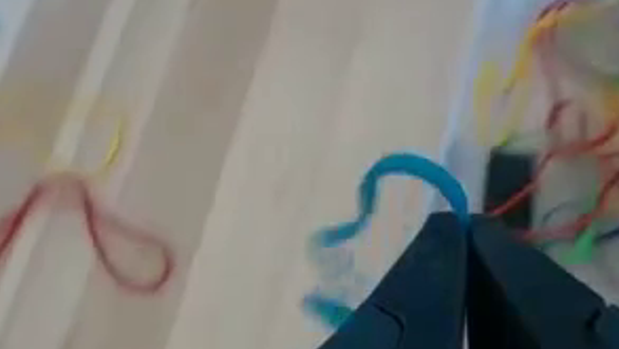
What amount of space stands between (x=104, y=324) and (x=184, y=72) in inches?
5.11

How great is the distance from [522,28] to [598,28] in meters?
0.036

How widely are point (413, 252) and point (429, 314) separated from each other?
0.018m

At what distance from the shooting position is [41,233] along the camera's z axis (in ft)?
1.171

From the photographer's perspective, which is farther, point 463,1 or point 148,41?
point 148,41

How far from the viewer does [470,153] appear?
31.8cm

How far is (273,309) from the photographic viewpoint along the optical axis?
1.052 ft

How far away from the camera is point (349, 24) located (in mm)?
350

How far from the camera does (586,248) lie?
288 millimetres

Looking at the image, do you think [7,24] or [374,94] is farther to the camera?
[7,24]

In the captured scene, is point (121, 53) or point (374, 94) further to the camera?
point (121, 53)

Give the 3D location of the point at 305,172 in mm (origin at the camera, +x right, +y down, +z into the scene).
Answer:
(-1, -1, 334)

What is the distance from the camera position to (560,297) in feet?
0.244

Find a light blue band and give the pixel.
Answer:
[408, 166]

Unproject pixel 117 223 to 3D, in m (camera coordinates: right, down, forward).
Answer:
(-0.093, 0.023, 0.349)

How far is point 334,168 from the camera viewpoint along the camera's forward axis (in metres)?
0.331

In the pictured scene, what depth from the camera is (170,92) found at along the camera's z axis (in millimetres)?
362

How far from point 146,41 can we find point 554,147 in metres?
0.219
